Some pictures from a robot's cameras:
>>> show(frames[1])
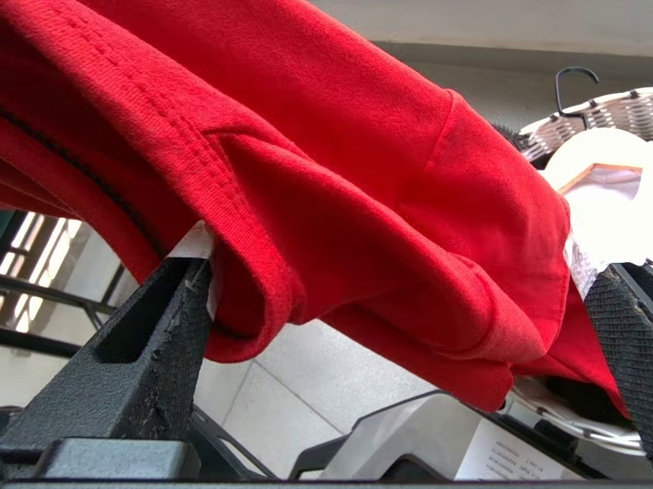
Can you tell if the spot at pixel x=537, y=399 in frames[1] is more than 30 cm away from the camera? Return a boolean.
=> True
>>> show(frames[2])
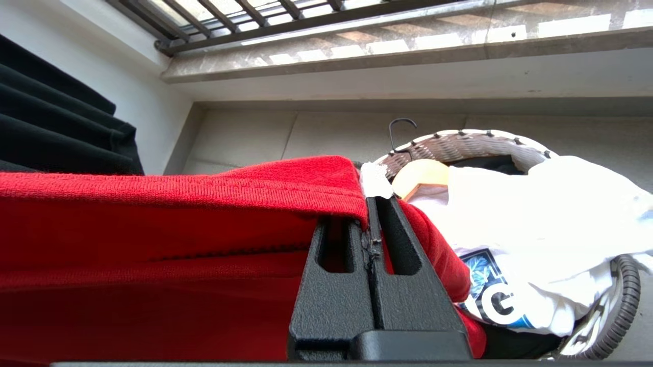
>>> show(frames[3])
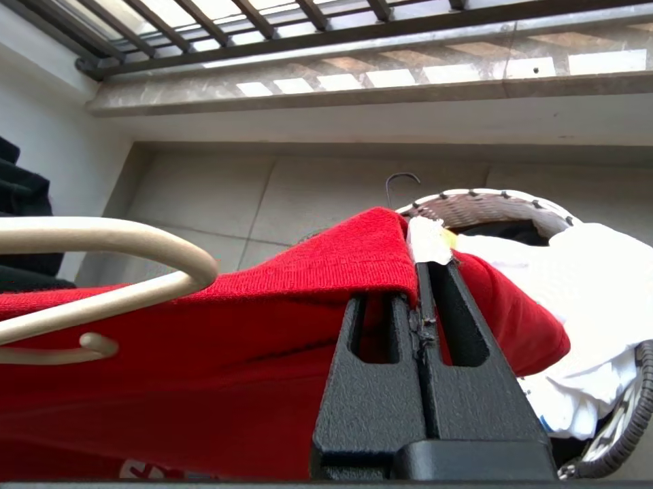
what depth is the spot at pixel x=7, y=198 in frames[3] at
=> Roughly 67.7 cm.
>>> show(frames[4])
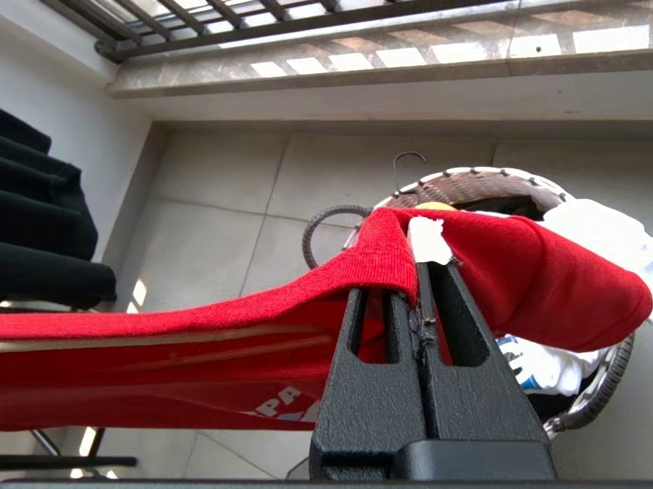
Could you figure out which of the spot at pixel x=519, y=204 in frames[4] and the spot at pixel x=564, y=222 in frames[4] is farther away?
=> The spot at pixel x=519, y=204 in frames[4].
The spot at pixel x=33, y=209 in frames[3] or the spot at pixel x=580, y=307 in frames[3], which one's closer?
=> The spot at pixel x=580, y=307 in frames[3].
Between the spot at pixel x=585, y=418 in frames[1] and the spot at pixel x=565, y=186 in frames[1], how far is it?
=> Roughly 24.9 cm.
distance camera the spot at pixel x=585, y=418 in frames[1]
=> Roughly 42.8 cm.
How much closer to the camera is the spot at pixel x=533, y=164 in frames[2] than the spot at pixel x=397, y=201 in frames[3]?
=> 54.2 cm.
